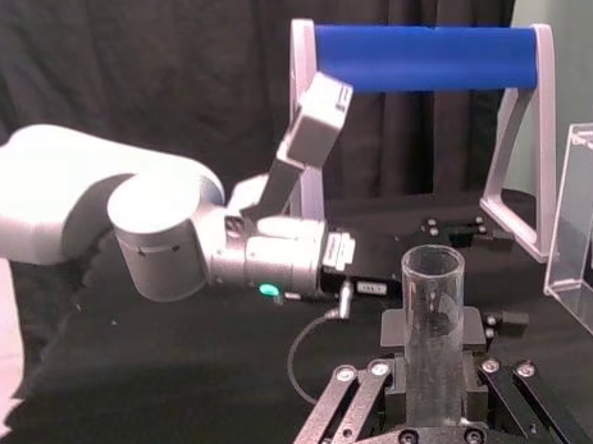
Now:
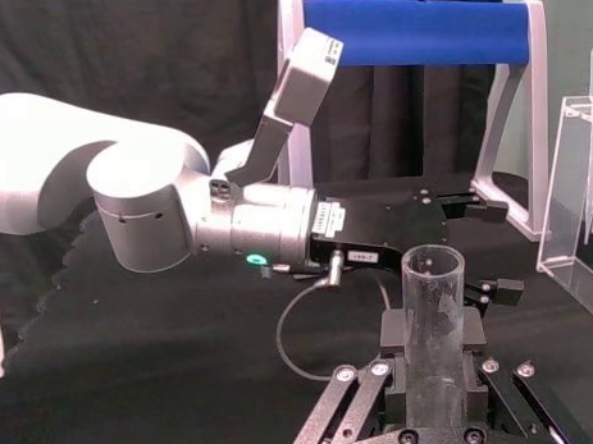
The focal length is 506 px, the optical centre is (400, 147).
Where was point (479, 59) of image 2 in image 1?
[488, 85]
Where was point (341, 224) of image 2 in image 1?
[351, 256]
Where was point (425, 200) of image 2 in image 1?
[433, 231]
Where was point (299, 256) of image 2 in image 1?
[309, 287]
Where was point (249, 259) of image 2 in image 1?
[261, 289]
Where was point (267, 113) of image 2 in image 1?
[279, 156]
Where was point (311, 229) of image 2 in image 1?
[322, 261]
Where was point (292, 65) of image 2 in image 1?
[304, 113]
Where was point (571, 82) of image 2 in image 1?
[581, 96]
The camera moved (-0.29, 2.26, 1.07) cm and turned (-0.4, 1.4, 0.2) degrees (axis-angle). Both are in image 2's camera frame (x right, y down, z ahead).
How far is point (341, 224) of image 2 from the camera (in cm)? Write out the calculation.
Match in image 1: (351, 256)
Lens distortion: small
Without the rotation = (351, 256) rotated by (0.4, -1.4, -0.2) degrees = (339, 253)
Shift in y = 253 - 224 = 29 px
Pixels from centre = 253 - 147 = 106 px
Depth = (focal length * move down - pixels from centre * move ahead) / shift = (506 * 2.26 - 106 * 1.07) / 29 = (1143.56 - 113.42) / 29 = 1030.14 / 29 = 35.5 cm
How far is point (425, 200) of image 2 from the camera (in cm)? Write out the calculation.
Match in image 1: (433, 231)
Lens distortion: small
Without the rotation = (433, 231) rotated by (0.4, -1.4, -0.2) degrees = (421, 227)
Shift in y = 227 - 200 = 27 px
Pixels from centre = 227 - 147 = 80 px
Depth = (focal length * move down - pixels from centre * move ahead) / shift = (506 * 2.26 - 80 * 1.07) / 27 = (1143.56 - 85.6) / 27 = 1057.96 / 27 = 39.2 cm
